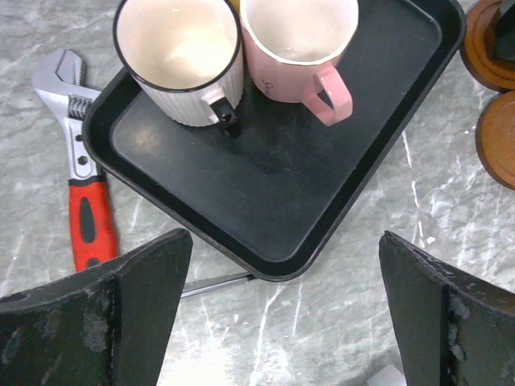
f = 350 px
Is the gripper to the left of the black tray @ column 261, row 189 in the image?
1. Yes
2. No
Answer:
2
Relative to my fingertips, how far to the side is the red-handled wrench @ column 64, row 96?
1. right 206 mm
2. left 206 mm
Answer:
2
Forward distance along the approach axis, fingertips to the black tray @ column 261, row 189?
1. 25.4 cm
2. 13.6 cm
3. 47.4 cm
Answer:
2
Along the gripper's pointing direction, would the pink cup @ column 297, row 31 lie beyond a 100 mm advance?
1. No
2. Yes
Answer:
2
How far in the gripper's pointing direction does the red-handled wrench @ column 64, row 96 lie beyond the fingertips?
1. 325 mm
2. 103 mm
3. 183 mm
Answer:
3
